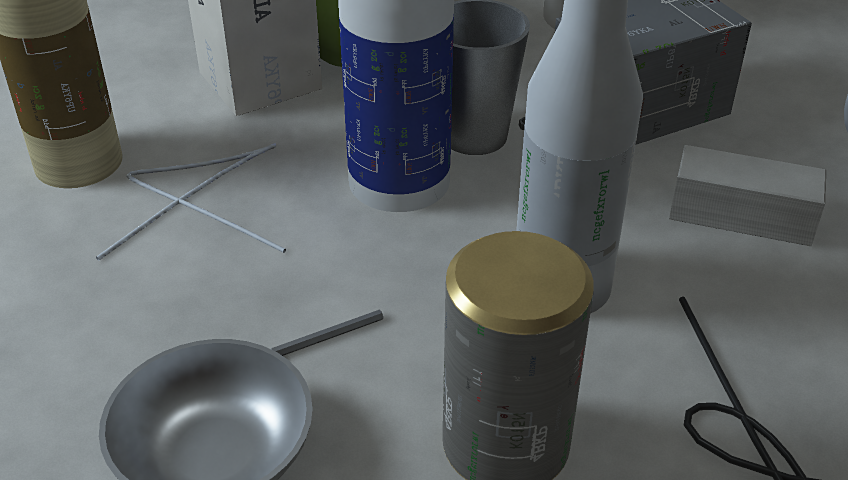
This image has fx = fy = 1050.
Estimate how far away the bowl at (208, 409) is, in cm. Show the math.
Physical size ≈ 10.4 cm
Endpoints: (104, 409), (311, 409)
Size in the image = 311 - 104 = 207 px
Distance from the camera = focal length × physical size / size in the image = 1050 × 10.4 / 207 = 52.8 cm
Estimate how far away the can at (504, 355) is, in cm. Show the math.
Physical size ≈ 6.3 cm
Endpoints: (444, 354), (583, 357)
Size in the image = √((583 - 444)² + (357 - 354)²) = 139 px
Distance from the camera = focal length × physical size / size in the image = 1050 × 6.3 / 139 = 47.6 cm
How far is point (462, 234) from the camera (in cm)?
67.4
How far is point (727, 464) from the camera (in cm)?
53.8
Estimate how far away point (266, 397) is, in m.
0.557
